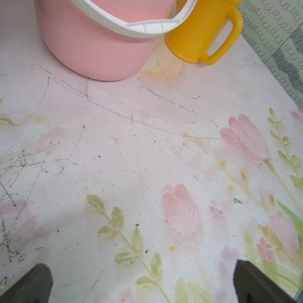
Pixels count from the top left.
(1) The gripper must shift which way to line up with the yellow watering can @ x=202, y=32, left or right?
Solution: right
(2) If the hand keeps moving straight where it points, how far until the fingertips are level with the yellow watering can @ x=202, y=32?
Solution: around 13.9 inches
